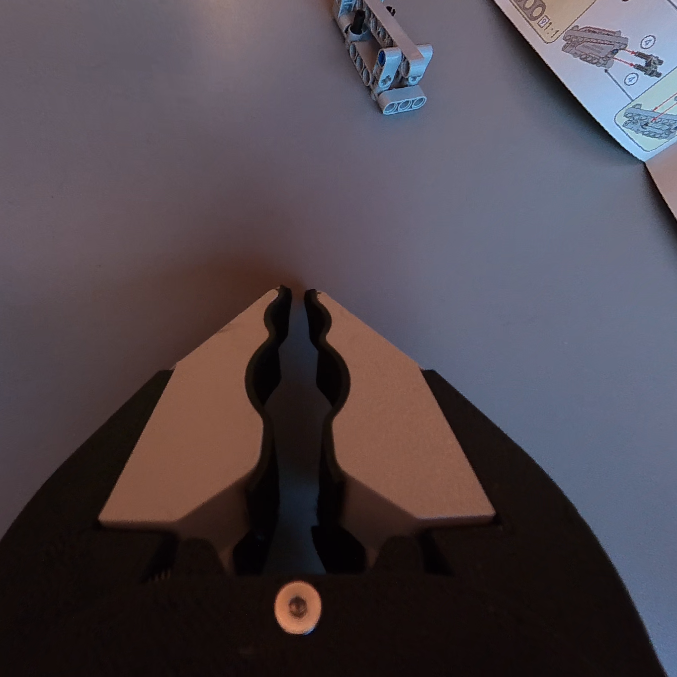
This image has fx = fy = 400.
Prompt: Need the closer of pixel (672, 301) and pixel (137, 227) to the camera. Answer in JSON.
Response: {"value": "pixel (137, 227)"}

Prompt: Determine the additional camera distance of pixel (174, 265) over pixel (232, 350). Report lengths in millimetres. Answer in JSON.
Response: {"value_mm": 46}

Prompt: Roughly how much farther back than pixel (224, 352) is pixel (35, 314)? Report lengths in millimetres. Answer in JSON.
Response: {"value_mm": 29}

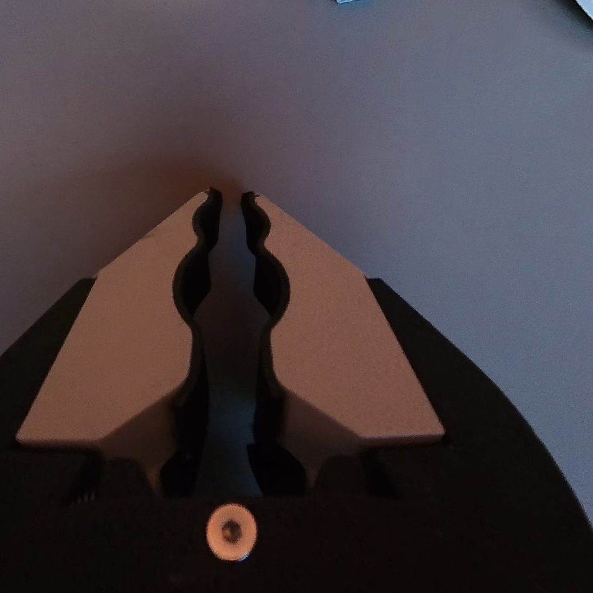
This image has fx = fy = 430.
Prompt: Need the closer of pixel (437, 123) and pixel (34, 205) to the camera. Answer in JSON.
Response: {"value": "pixel (34, 205)"}

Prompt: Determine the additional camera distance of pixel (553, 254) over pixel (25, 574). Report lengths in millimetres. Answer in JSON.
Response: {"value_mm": 134}

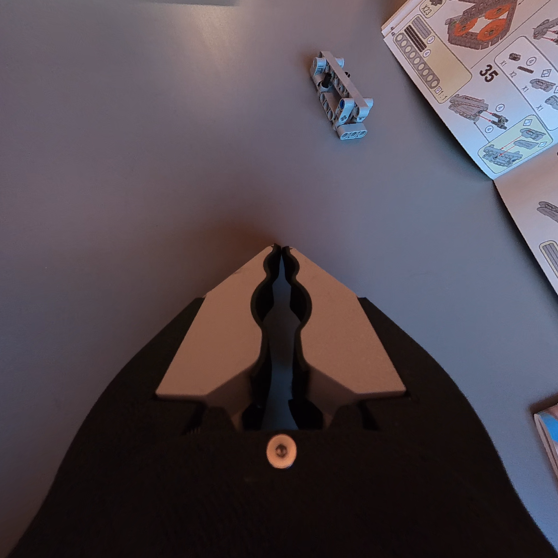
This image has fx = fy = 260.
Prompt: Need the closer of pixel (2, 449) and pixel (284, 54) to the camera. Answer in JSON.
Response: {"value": "pixel (2, 449)"}

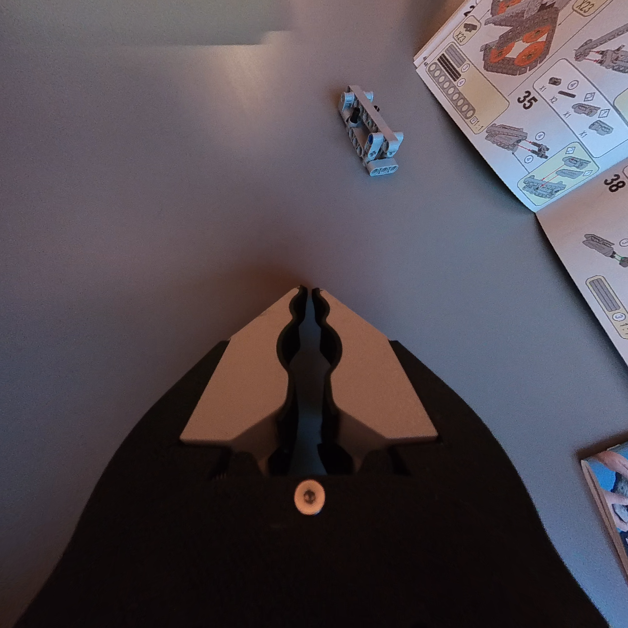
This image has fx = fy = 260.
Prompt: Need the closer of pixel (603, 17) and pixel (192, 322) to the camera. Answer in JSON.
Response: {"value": "pixel (192, 322)"}

